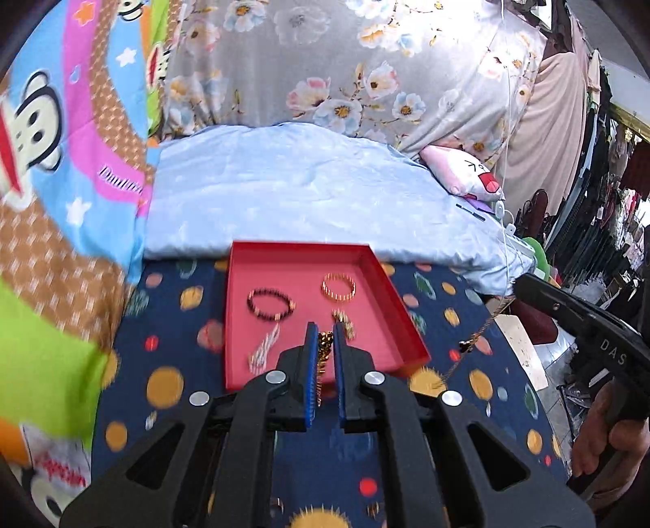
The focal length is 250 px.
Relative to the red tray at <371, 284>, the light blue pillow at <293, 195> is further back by 13.7 cm.
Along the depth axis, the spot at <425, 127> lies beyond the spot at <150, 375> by 81.3 cm.
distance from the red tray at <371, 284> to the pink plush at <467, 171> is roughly 88.6 cm
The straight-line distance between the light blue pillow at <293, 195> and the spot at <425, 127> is 90.6 cm.
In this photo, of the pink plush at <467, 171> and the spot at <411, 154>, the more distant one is the spot at <411, 154>.
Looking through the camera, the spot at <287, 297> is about 37.0 cm away.
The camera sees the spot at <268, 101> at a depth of 88.9 cm.
